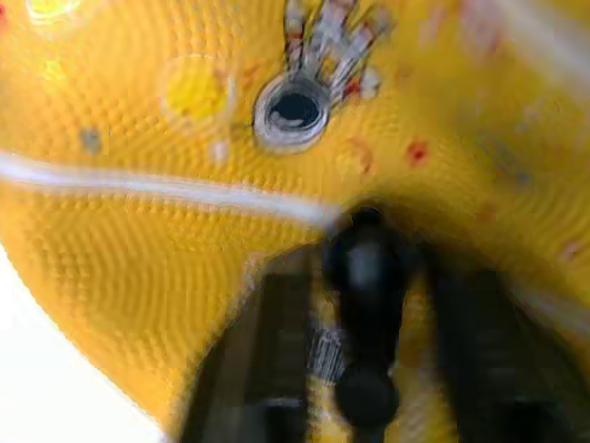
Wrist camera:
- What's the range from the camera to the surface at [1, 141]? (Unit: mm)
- Roughly 86 millimeters.
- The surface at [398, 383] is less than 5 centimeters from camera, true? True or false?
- false
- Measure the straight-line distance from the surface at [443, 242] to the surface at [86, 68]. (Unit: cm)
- They're about 7.1 centimeters apart.
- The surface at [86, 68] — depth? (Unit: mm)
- Somewhere near 82 millimeters.
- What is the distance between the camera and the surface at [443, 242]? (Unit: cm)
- The camera is 9.2 centimeters from the surface at [443, 242].
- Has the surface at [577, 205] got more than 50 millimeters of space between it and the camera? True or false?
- true
